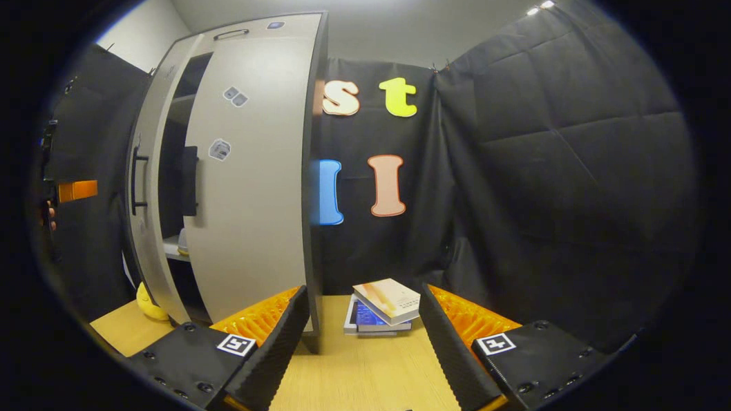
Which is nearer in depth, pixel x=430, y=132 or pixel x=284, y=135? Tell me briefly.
Between pixel x=430, y=132 and pixel x=284, y=135, the one that comes first in depth is pixel x=284, y=135.
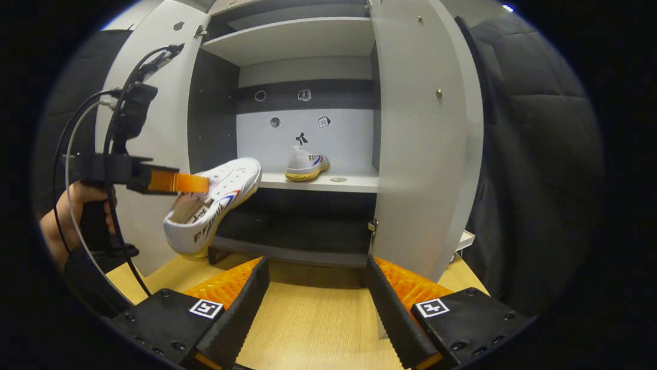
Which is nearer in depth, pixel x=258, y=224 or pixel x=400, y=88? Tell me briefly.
Between pixel x=258, y=224 and pixel x=400, y=88, the one that comes first in depth is pixel x=400, y=88.
